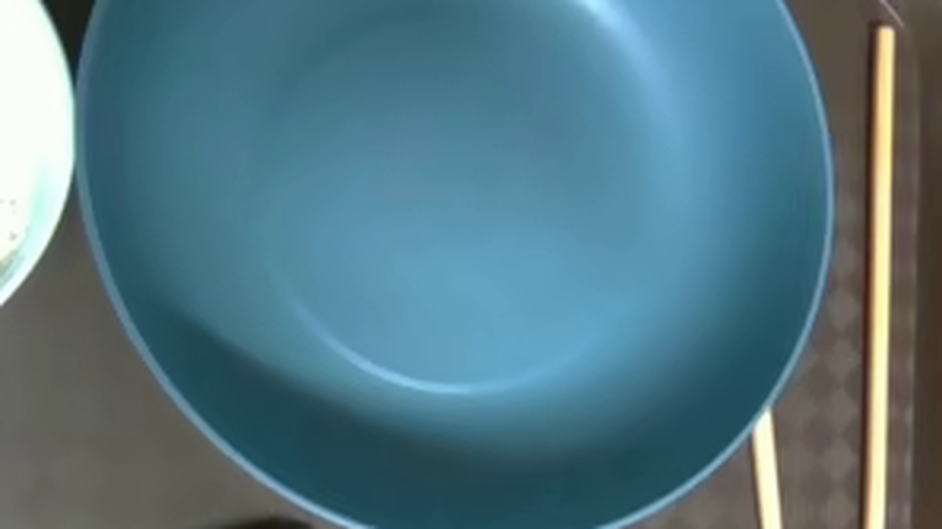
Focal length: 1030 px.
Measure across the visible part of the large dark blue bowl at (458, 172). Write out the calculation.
Real span ~ 19.8 cm
Edges: (84, 190), (829, 190)
Span in pixels = 829 - 84 = 745 px
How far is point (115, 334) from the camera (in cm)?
27.4
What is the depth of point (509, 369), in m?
0.314
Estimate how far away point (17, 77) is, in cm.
24.7
